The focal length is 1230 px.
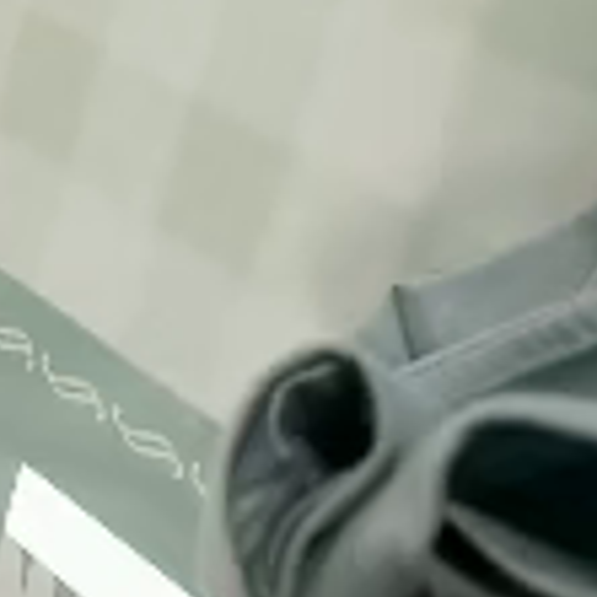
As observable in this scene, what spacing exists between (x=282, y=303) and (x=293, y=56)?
67mm

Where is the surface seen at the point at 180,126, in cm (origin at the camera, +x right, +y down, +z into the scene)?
(-3.5, -5.1, 36.6)

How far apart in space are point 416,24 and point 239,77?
0.197ft

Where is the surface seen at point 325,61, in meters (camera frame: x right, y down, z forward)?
(0.007, -0.063, 0.332)

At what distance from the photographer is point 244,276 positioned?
351mm

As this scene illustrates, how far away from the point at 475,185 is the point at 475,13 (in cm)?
4.1

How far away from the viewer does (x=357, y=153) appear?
0.326 metres

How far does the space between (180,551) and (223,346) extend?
0.214ft

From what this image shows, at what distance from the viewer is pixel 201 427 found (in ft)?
1.187

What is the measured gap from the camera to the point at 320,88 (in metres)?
0.333

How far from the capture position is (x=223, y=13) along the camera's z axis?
1.164 feet

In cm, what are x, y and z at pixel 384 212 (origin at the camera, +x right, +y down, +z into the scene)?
(2.2, -2.2, 32.0)

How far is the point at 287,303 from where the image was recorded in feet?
1.121

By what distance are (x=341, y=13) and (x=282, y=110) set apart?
0.031m

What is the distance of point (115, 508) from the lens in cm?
38.7

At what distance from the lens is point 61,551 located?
404 mm

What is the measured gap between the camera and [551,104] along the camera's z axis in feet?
0.953
